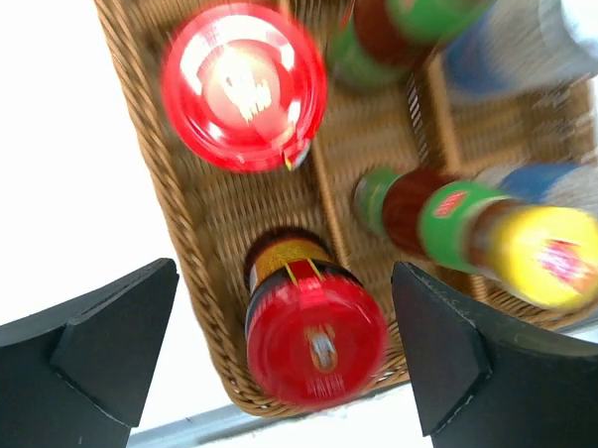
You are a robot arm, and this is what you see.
- Can you tell how far the red-lidded jar at (313, 342) is from the camera?
- 17.3 centimeters
- From where this photo was taken, how far away is point (59, 123)?
- 28.3 centimeters
- What's the camera's distance to point (568, 181)?
- 21.8 centimeters
- How far apart are the red-lidded jar at (313, 342) and point (59, 123) in real space, point to point?
- 24.9 centimeters
- Between point (148, 375) and point (349, 247), which is nearer the lens?
- Point (148, 375)
- How far would I have to move to get from point (384, 98) to point (148, 375) in a straight line?
- 25.6 centimeters
